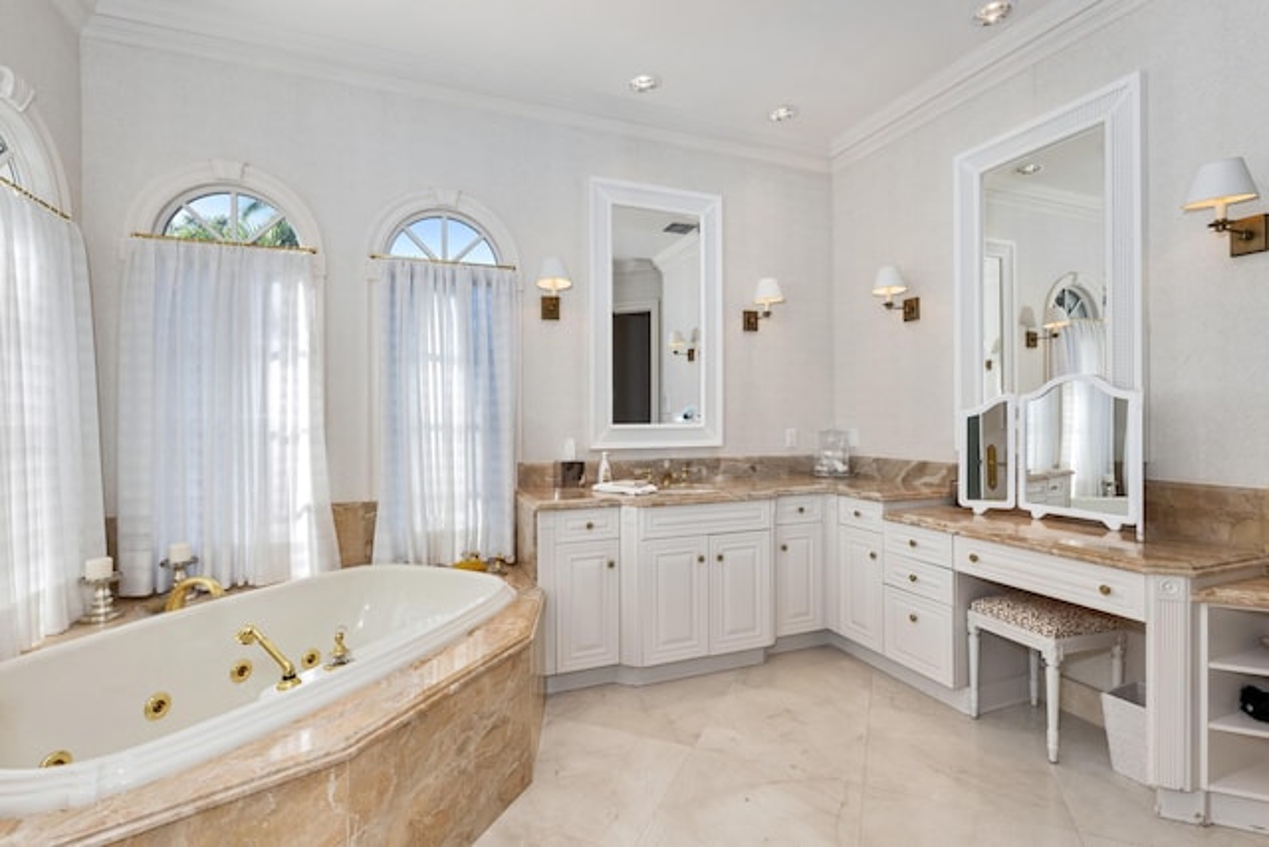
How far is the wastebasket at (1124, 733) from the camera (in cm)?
214.6
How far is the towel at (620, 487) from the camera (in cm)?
308.1
